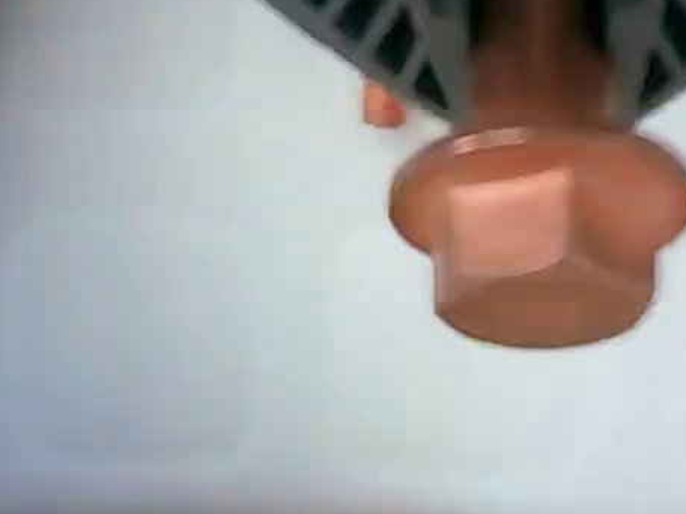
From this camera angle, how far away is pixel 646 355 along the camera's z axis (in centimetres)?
29.4

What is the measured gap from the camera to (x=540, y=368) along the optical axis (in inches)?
11.56

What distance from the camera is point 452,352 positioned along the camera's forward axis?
292mm

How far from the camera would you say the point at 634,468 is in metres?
0.293

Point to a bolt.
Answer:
(540,232)

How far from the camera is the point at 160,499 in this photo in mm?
288
